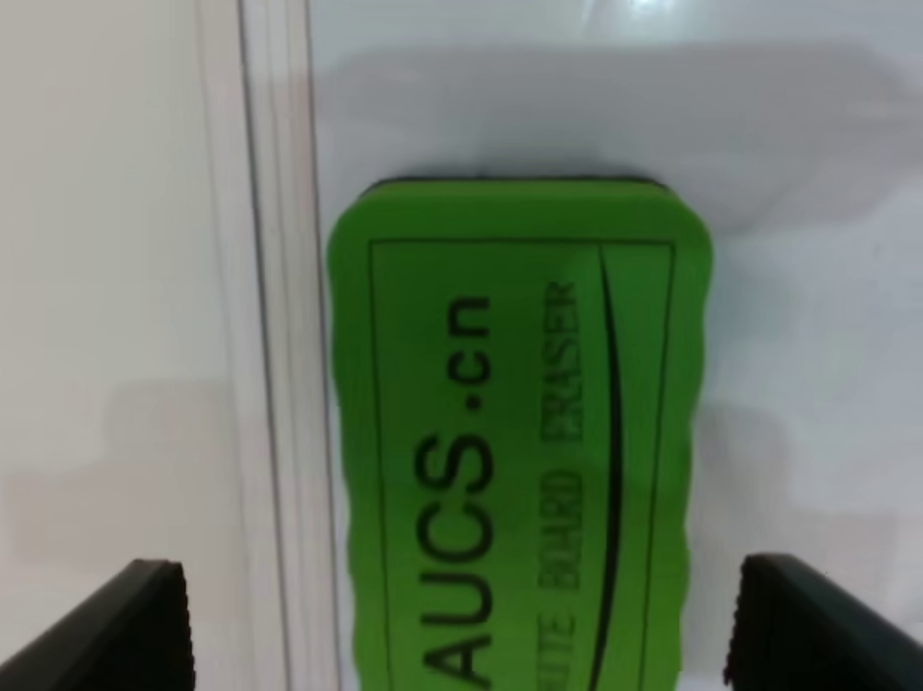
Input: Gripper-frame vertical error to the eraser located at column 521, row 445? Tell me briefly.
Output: Roughly 0.001 meters up.
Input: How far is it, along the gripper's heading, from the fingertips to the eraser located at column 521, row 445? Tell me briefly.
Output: Estimated 0.037 meters.
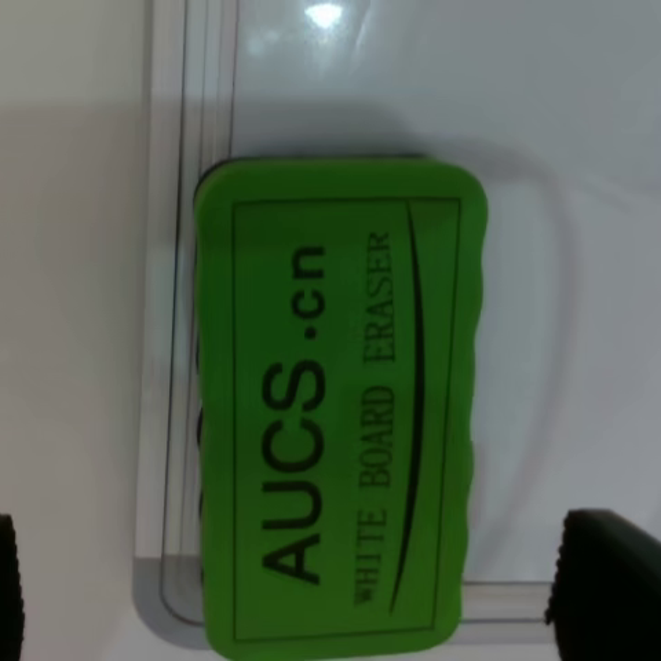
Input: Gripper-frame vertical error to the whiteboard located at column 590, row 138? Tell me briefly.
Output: Roughly 0.045 meters up.
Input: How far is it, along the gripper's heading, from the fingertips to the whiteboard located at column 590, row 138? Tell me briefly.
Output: Estimated 0.077 meters.
